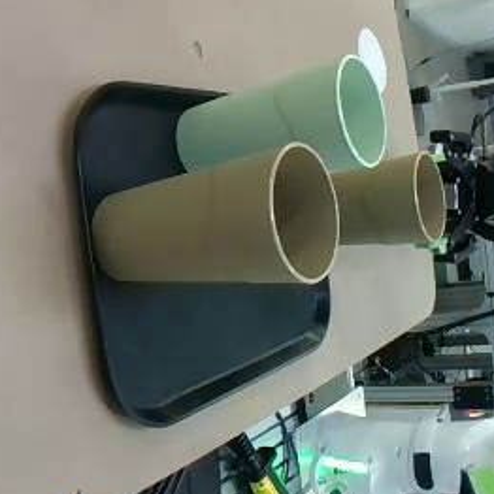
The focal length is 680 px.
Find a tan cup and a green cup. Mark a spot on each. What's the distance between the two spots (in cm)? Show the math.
Tan cup: at (251, 217), depth ≈ 38.7 cm
Green cup: at (327, 108), depth ≈ 47.7 cm
Offset across the image ≈ 9.6 cm
Depth offset = 47.7 - 38.7 = 9.0 cm
Distance = sqrt(offset across the image^2 + depth offset^2) = sqrt(9.6^2 + 9.0^2) = 13.2 cm
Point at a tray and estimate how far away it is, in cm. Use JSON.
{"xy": [180, 344], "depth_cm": 54.8}
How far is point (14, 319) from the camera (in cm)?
41.6
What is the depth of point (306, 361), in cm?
72.0
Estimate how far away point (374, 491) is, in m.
0.95
